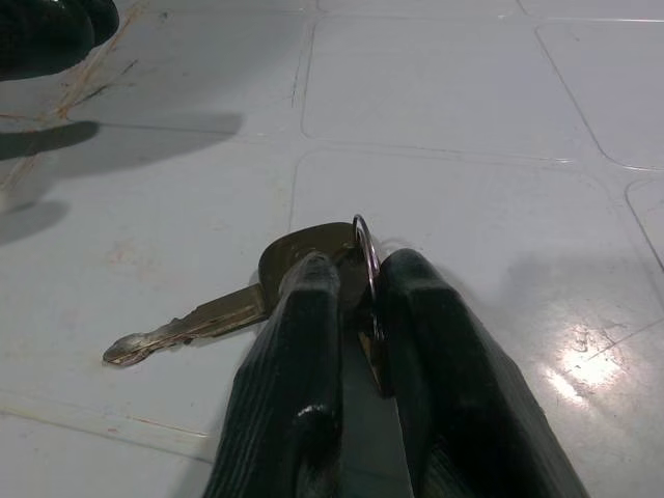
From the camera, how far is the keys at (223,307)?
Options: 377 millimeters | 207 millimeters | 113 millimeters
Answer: 113 millimeters
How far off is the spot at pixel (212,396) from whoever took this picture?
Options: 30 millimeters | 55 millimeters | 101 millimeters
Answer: 101 millimeters
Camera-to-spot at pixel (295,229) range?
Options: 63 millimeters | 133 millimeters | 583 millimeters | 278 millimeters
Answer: 133 millimeters
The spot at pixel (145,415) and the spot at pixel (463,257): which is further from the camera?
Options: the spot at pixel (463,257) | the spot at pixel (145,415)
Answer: the spot at pixel (463,257)
